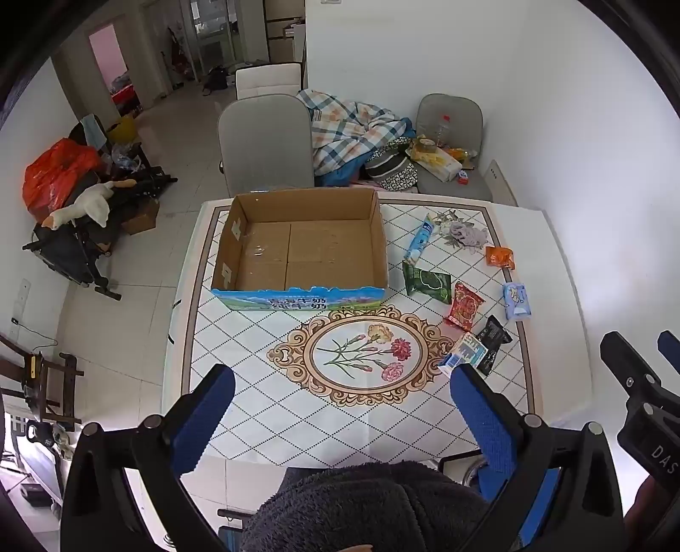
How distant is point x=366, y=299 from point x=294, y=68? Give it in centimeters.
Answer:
134.4 cm
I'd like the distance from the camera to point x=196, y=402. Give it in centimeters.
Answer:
8.2 cm
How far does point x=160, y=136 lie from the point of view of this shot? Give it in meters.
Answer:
2.117 m
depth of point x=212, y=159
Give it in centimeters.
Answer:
184.0 cm
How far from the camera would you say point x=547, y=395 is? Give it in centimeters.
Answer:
47.0 cm
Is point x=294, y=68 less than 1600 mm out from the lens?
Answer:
Yes
